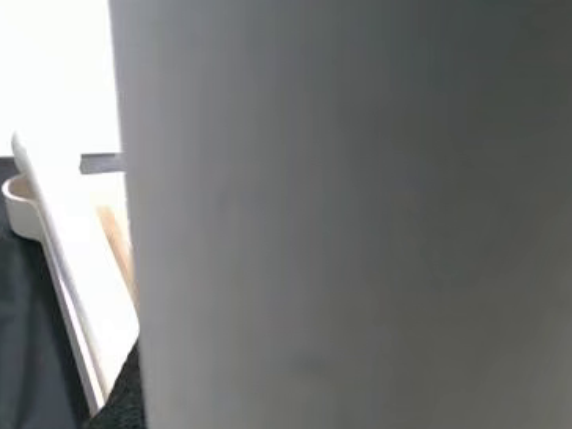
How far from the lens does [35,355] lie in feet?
1.34

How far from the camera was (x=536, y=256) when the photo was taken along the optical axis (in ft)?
0.17

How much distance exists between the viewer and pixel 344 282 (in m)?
0.05

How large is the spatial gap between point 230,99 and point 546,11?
0.03 metres

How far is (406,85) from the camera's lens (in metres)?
0.05

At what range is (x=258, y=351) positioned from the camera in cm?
5.7

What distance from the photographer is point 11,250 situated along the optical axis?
1.709 ft

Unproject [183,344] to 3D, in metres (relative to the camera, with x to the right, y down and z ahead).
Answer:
(-0.010, 0.013, 0.062)

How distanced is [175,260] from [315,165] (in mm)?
18

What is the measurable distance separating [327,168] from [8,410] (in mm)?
376

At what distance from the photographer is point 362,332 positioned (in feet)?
0.17

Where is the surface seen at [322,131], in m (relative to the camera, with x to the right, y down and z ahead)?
(0.003, -0.007, 0.051)

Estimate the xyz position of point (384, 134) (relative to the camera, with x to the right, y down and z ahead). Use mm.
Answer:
(8, -6, 50)

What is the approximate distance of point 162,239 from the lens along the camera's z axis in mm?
61

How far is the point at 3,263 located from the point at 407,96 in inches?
20.28

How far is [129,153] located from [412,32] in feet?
0.10

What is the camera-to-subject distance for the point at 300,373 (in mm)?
56
